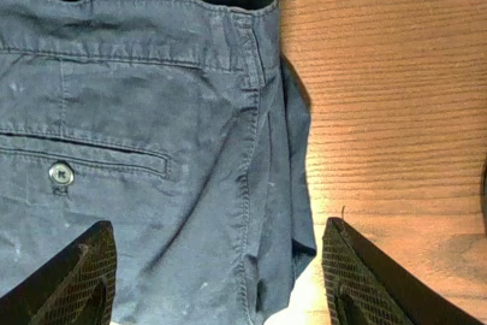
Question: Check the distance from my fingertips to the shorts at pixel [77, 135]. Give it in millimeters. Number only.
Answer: 160

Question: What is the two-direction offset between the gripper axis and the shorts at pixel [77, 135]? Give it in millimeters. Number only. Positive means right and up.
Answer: (-83, -40)

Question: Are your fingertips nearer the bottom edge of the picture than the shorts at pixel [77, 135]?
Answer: yes

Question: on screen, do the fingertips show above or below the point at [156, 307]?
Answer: above

